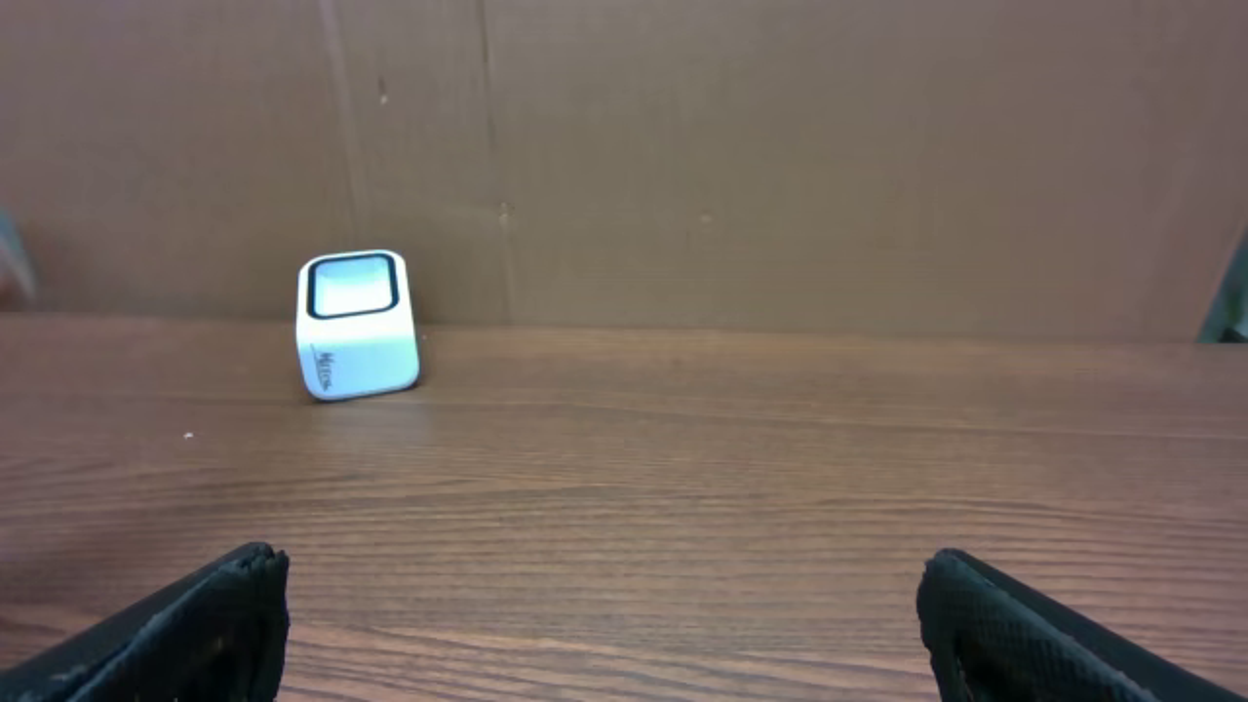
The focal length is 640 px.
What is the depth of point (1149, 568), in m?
0.339
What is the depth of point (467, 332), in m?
0.640
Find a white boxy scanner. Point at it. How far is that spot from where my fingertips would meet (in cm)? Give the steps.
Where the fingertips would meet: at (617, 581), depth ≈ 9.5 cm
White boxy scanner: at (353, 318), depth ≈ 50.6 cm
Forward = object depth - fingertip depth = 50.6 - 9.5 = 41.1 cm
Right of the fingertips ≈ -21.2 cm
Down from the fingertips ≈ -5.9 cm
Distance = √(forward² + right² + down²) = √(41.1² + (-21.2)² + (-5.9)²) = 46.6 cm
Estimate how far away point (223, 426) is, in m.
0.483
